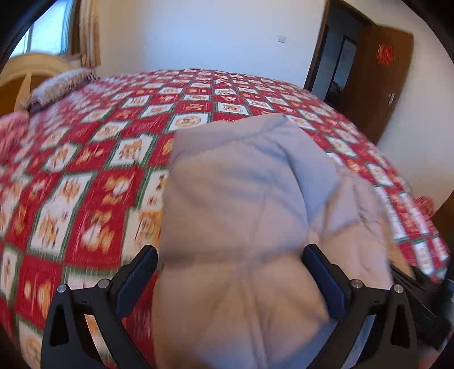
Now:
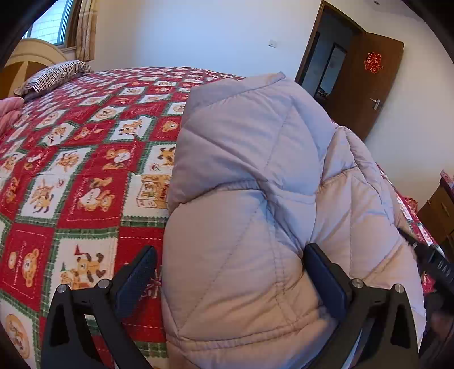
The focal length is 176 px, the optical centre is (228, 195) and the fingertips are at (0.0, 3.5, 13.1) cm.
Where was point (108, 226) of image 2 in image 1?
[110, 266]
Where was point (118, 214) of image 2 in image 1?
[117, 256]
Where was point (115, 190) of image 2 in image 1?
[114, 229]
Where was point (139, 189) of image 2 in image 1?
[137, 228]
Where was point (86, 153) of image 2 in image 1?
[86, 182]
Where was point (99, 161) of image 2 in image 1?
[99, 192]
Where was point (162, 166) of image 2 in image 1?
[159, 200]
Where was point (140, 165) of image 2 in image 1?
[137, 199]
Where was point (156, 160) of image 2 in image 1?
[154, 192]
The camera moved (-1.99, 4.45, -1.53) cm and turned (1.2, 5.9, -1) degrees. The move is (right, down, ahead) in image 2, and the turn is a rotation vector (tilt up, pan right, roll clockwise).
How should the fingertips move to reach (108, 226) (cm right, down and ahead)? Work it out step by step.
Match in image 1: (110, 266)
Lens distortion: too large to triangulate
Estimated depth ≈ 13.6 cm
Right of the camera ≈ -11.4 cm
Down from the camera ≈ 2.9 cm
Offset = (right, down, depth) - fingertips = (-11.4, 2.9, 13.6) - (0.0, 3.5, 13.1) = (-11.4, -0.6, 0.5) cm
Is that point where the fingertips would close? no
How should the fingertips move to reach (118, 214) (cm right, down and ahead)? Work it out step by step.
Match in image 1: (117, 256)
Lens distortion: too large to triangulate
Estimated depth ≈ 14.7 cm
Right of the camera ≈ -10.9 cm
Down from the camera ≈ 1.8 cm
Offset = (right, down, depth) - fingertips = (-10.9, 1.8, 14.7) - (0.0, 3.5, 13.1) = (-10.9, -1.7, 1.6) cm
Is that point where the fingertips would close? no
